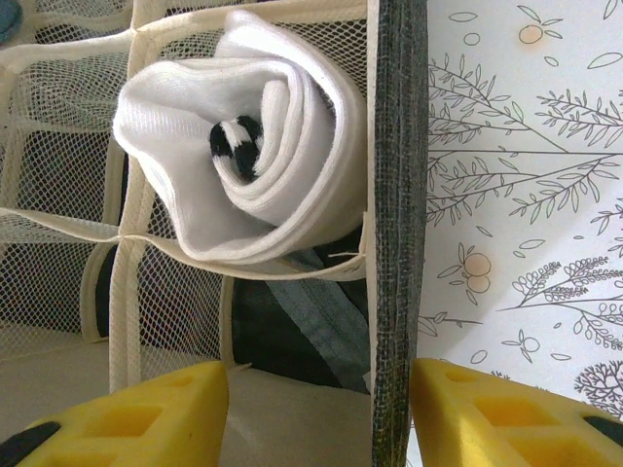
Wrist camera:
point [276, 76] z distance from camera = 9.3 centimetres
point [301, 48] z-depth = 8.9 centimetres
the grey side wall at [399, 194] depth estimate = 7.7 centimetres
nearer to lens (the white sock at [282, 165] / point [39, 305]) = the white sock at [282, 165]
distance camera to point [234, 118] = 10.2 centimetres
nearest pick (point [464, 185], point [263, 191]) = point [263, 191]
point [366, 359] range from camera = 16.5 centimetres
